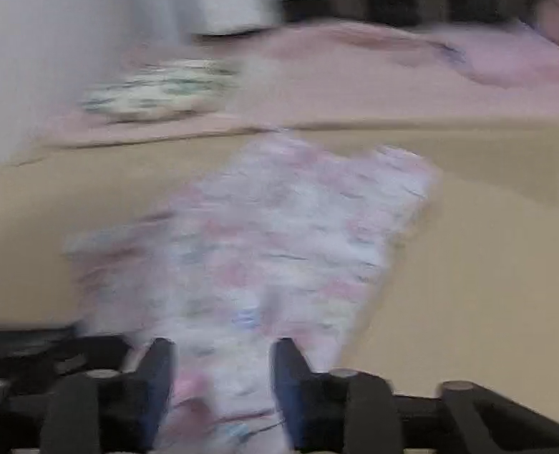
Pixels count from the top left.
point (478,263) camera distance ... 26.4cm
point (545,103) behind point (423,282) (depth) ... 20.7cm
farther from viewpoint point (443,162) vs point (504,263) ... Point (443,162)
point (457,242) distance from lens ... 28.5cm
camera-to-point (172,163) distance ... 47.7cm
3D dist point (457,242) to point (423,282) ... 4.3cm
